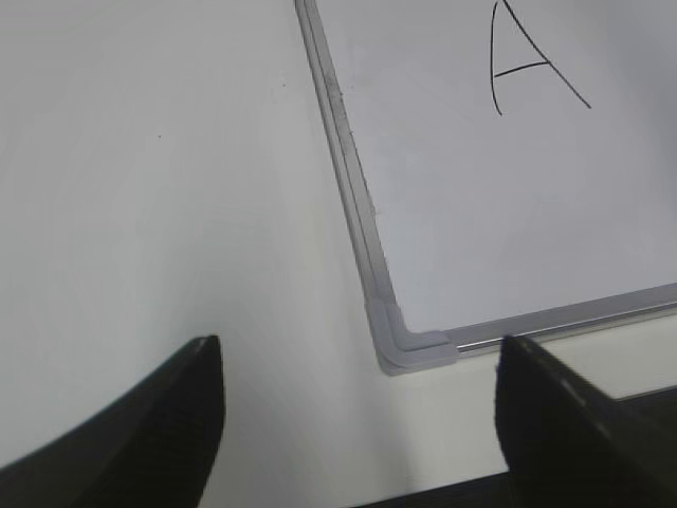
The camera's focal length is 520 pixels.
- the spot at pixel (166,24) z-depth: 49.7 cm
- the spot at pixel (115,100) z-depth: 45.5 cm
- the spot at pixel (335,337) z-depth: 34.1 cm
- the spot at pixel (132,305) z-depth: 36.1 cm
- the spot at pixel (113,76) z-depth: 46.9 cm
